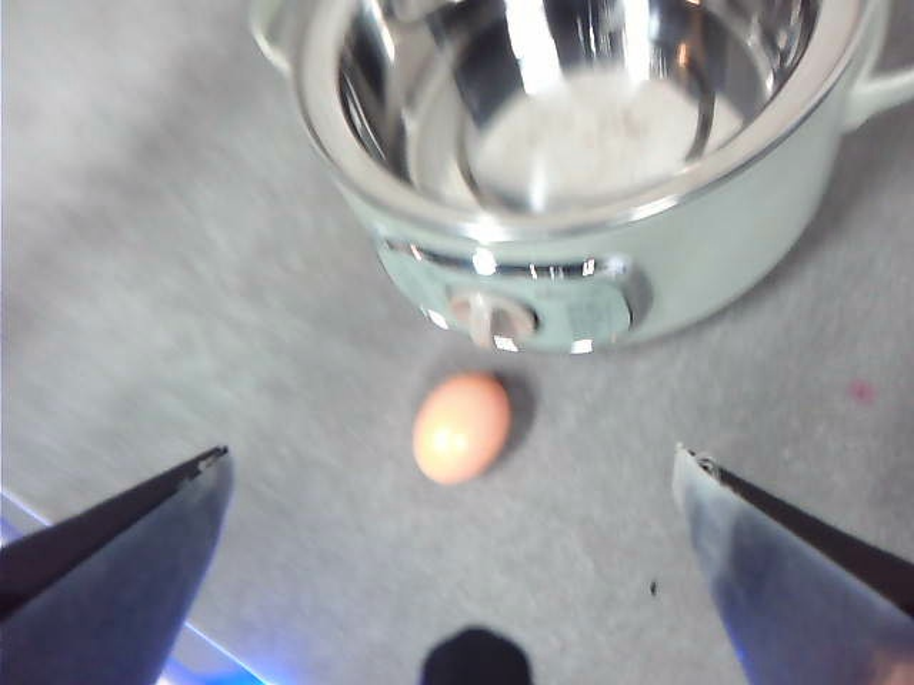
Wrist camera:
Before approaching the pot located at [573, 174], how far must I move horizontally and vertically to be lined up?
Roughly 5.9 centimetres right and 2.9 centimetres up.
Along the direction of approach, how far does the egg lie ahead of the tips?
Still 15.8 centimetres.
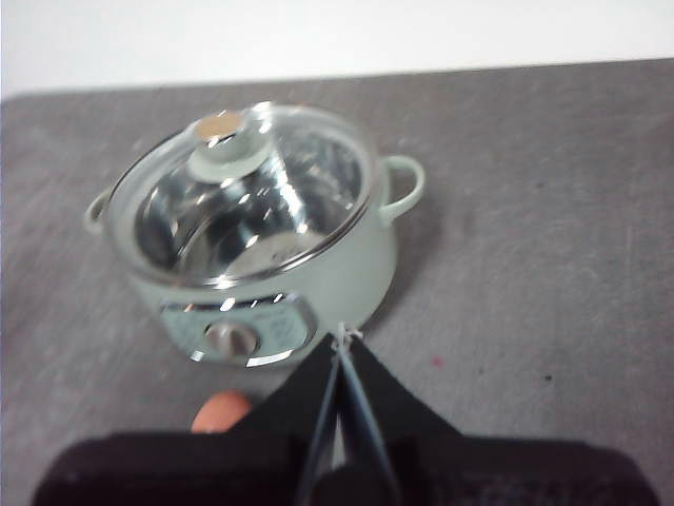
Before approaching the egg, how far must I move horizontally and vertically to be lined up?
Roughly 9.3 centimetres left and 17.9 centimetres down.
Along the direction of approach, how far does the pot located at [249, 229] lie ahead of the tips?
Still 37.9 centimetres.
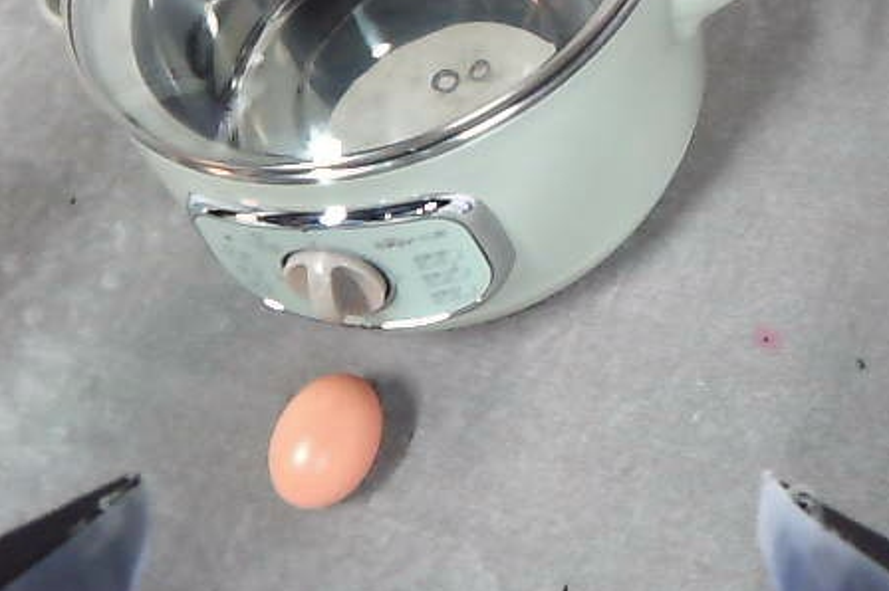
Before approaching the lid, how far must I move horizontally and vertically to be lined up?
Roughly 7.1 centimetres left and 4.3 centimetres up.
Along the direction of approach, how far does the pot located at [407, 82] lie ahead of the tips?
Still 34.9 centimetres.
